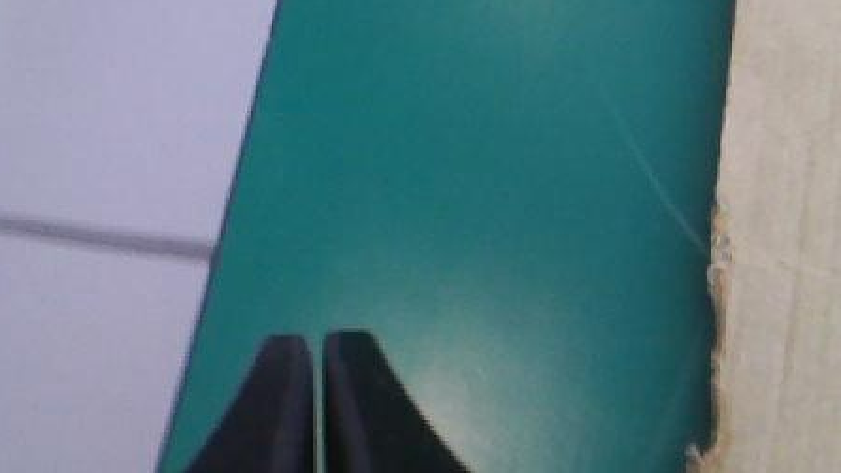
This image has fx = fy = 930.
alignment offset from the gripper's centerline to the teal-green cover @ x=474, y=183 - Right: 2 inches, then down: 2 inches.
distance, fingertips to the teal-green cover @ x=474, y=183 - 9 inches.
